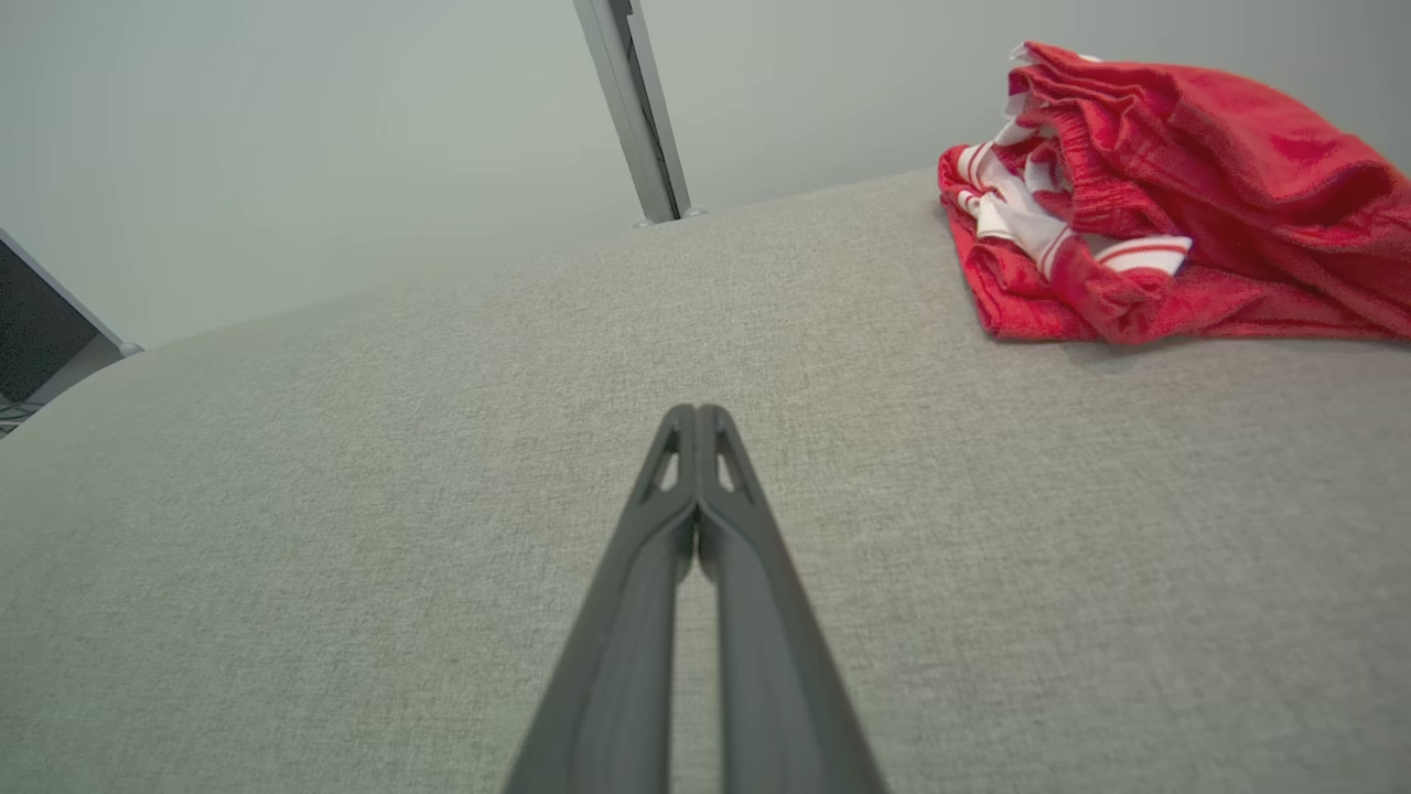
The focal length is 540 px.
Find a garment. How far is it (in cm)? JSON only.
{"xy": [1191, 208], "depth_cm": 19.5}
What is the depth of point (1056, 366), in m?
0.217
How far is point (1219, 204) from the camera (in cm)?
18.7
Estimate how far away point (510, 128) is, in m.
0.647
